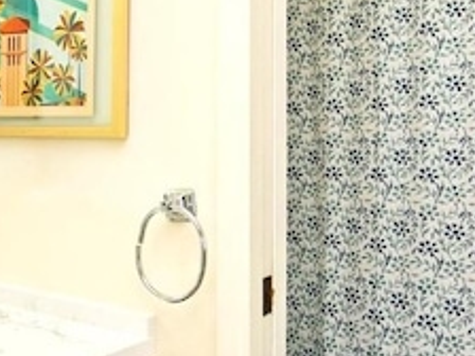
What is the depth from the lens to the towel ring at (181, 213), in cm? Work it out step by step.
Opposite edges: (172, 189), (172, 304)
Real span across the view ≈ 18.7 cm
Apparent span = 304 - 189 = 115 px
Focal length ≈ 600 px
Distance from the camera = focal length × real span / apparent span = 600 × 18.7 / 115 = 97.6 cm
